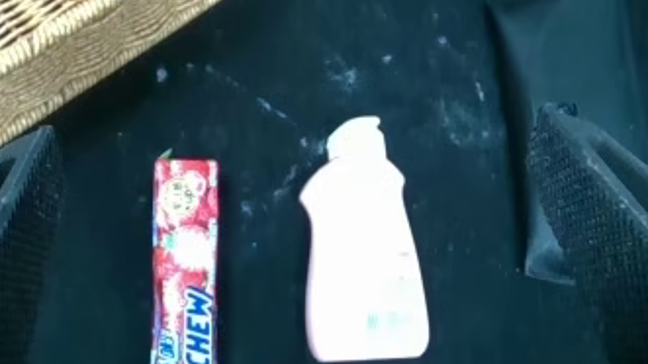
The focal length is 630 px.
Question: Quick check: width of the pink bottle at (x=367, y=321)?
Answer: 4.6 centimetres

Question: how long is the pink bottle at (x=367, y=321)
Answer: 11.5 centimetres

